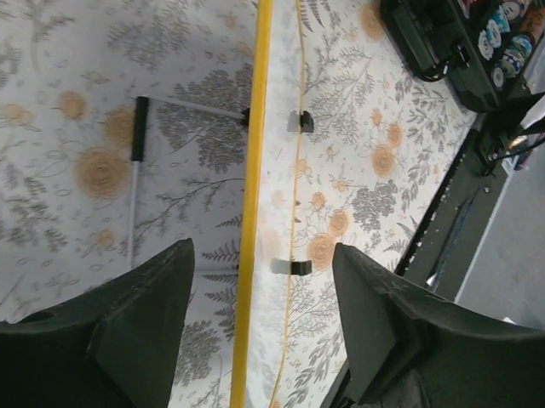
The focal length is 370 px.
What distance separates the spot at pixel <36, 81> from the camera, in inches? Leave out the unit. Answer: 10.4
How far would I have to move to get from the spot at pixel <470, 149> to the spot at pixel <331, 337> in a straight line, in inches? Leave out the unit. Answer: 14.4
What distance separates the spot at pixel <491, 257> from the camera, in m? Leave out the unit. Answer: 0.598
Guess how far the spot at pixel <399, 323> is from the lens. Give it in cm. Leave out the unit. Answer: 7.8
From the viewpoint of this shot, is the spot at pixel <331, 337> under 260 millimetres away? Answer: No
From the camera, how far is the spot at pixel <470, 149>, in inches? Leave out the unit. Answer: 22.2
